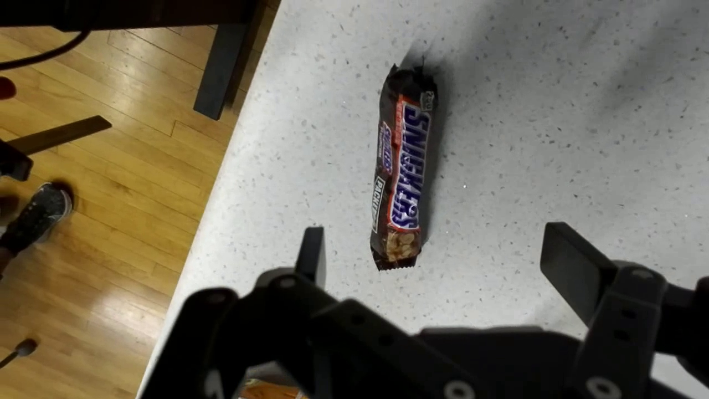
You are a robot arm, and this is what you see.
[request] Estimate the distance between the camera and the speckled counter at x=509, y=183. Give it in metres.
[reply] 0.254 metres
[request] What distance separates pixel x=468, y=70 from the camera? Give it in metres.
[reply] 0.230 metres
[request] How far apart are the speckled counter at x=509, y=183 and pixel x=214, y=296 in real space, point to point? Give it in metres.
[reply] 0.201 metres
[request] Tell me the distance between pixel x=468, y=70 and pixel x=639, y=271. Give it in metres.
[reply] 0.147 metres
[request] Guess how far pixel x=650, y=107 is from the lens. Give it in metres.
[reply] 0.229 metres
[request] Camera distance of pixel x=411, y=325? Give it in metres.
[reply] 0.302 metres
